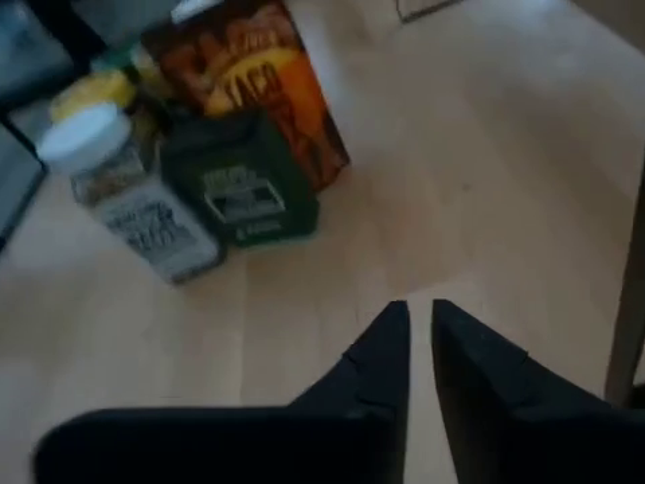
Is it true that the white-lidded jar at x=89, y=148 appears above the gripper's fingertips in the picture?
yes
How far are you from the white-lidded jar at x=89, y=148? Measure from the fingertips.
0.194 metres
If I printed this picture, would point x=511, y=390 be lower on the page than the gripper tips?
yes
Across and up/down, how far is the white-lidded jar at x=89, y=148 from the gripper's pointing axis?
left: 0.152 metres; up: 0.025 metres
